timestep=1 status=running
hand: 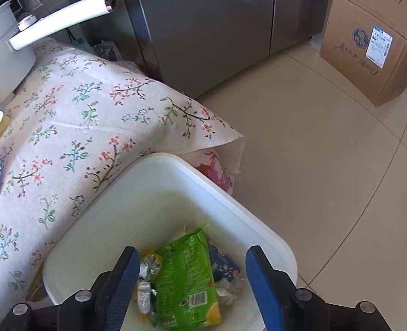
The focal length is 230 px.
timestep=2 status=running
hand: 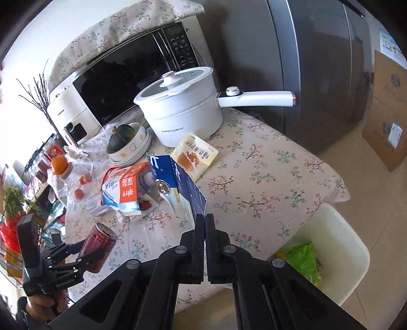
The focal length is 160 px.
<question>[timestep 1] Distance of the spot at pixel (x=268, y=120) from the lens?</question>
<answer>619 mm</answer>
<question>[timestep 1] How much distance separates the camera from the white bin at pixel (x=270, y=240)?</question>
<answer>210 mm</answer>
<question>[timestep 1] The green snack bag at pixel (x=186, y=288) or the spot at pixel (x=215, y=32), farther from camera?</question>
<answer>the spot at pixel (x=215, y=32)</answer>
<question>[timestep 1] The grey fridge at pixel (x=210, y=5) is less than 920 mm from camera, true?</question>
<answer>yes</answer>
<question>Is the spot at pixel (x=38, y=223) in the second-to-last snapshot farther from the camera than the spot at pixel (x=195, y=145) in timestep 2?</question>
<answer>no</answer>
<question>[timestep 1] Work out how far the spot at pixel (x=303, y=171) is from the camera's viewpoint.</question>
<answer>535 mm</answer>
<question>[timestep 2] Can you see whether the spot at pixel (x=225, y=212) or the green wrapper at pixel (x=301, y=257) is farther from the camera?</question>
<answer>the green wrapper at pixel (x=301, y=257)</answer>
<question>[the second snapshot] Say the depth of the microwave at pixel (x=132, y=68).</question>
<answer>411 mm</answer>
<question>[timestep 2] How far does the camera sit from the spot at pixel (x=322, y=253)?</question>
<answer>313 mm</answer>
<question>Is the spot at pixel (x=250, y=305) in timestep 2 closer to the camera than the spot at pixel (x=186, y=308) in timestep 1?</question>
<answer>yes</answer>
